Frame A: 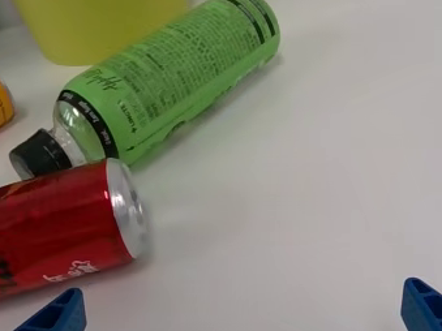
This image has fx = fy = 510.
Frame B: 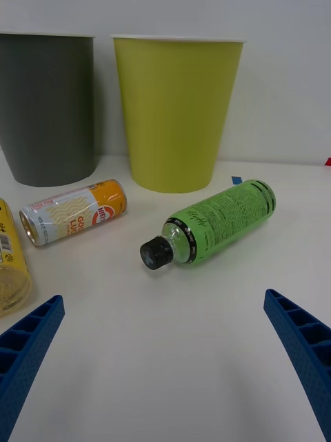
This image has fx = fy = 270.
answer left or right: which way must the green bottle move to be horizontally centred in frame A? right
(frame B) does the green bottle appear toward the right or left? right
